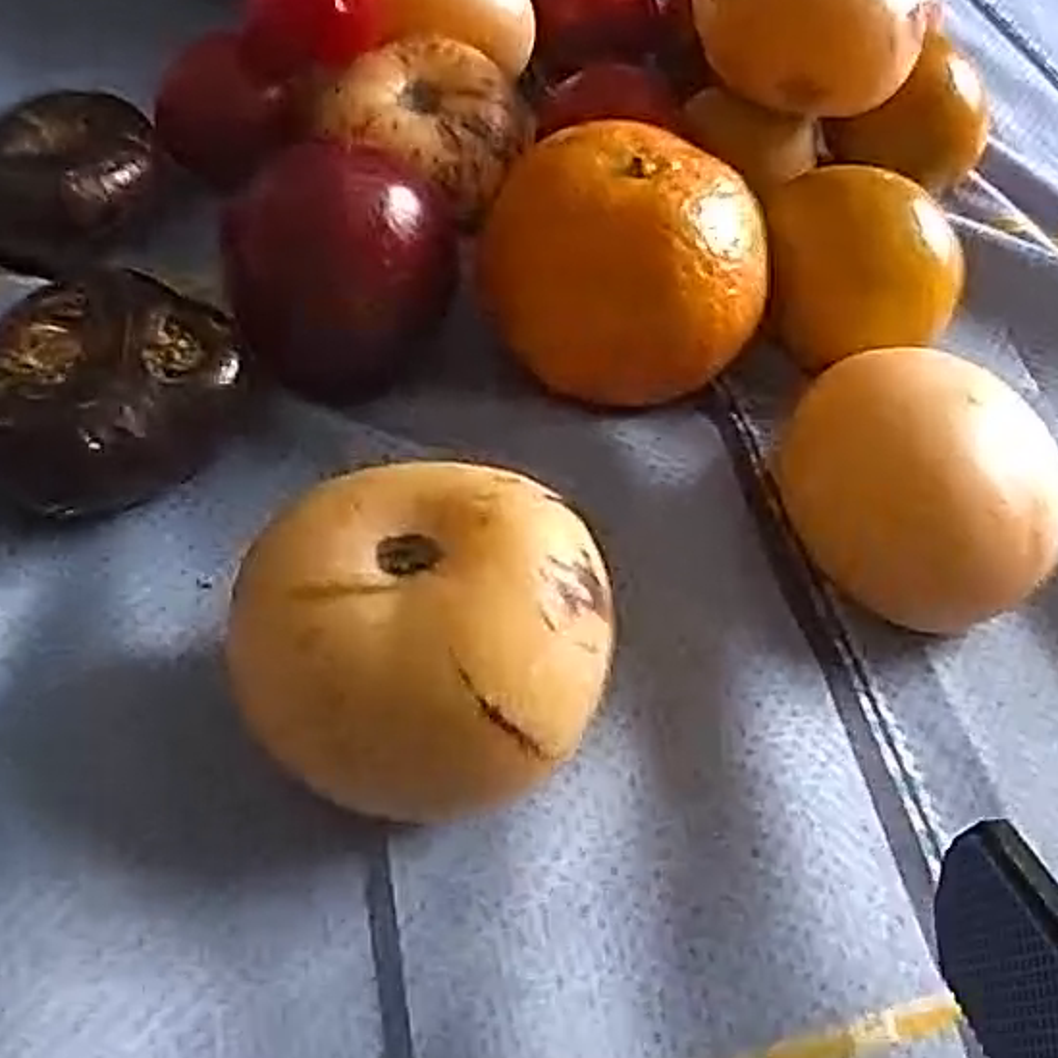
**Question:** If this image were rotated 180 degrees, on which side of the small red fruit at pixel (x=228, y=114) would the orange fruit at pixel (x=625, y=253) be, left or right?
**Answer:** left

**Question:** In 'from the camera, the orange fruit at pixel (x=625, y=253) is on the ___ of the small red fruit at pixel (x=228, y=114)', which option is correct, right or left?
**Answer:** right

